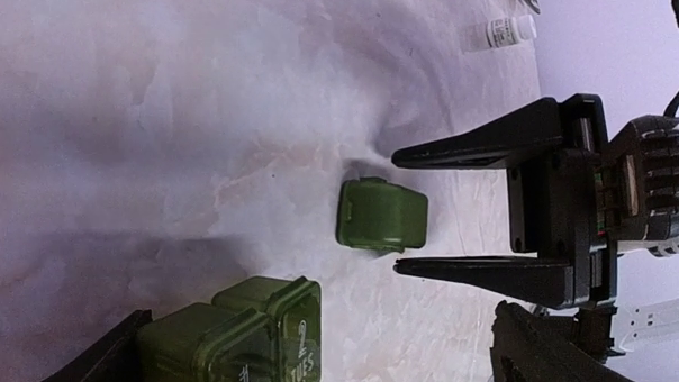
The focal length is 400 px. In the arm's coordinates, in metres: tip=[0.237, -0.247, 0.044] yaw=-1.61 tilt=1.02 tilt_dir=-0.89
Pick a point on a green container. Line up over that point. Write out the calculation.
Green container: pixel (292, 302)
Where the gripper would land: (291, 325)
Gap right in the image ~ 0.002 m
Gap up in the image ~ 0.006 m
Image right, in the arm's axes = (cos(yaw), sin(yaw)) = (cos(-1.61), sin(-1.61)) = (-0.039, -0.999)
Image up, in the arm's axes = (-sin(yaw), cos(yaw)) = (0.999, -0.039)
Move = gap right * image right + gap up * image up = 0.002 * (-0.039, -0.999) + 0.006 * (0.999, -0.039) = (0.006, -0.002) m
New position = tip + move = (0.237, -0.247) + (0.006, -0.002) = (0.243, -0.249) m
Distance to move = sqrt(0.006**2 + (-0.002)**2) = 0.006 m
Lined up to begin with (within 0.02 m)? 0.006 < 0.02, so yes
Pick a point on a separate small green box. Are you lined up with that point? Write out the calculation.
Separate small green box: pixel (382, 215)
Where the gripper would land: (291, 325)
Gap right in the image ~ 0.064 m
Gap up in the image ~ 0.028 m
Image right, in the arm's axes = (cos(yaw), sin(yaw)) = (cos(-1.61), sin(-1.61)) = (-0.039, -0.999)
Image up, in the arm's axes = (-sin(yaw), cos(yaw)) = (0.999, -0.039)
Move = gap right * image right + gap up * image up = 0.064 * (-0.039, -0.999) + 0.028 * (0.999, -0.039) = (0.025, -0.065) m
New position = tip + move = (0.237, -0.247) + (0.025, -0.065) = (0.262, -0.312) m
Distance to move = sqrt(0.025**2 + (-0.065)**2) = 0.070 m
Lined up (within 0.02 m)? 0.070 >= 0.02, so no
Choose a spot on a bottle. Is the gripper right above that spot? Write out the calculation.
Bottle: pixel (507, 30)
Where the gripper would land: (291, 325)
Gap right in the image ~ 0.316 m
Gap up in the image ~ 0.195 m
Image right, in the arm's axes = (cos(yaw), sin(yaw)) = (cos(-1.61), sin(-1.61)) = (-0.039, -0.999)
Image up, in the arm's axes = (-sin(yaw), cos(yaw)) = (0.999, -0.039)
Move = gap right * image right + gap up * image up = 0.316 * (-0.039, -0.999) + 0.195 * (0.999, -0.039) = (0.182, -0.323) m
New position = tip + move = (0.237, -0.247) + (0.182, -0.323) = (0.419, -0.570) m
Distance to move = sqrt(0.182**2 + (-0.323)**2) = 0.371 m
Lined up (within 0.02 m)? 0.371 >= 0.02, so no
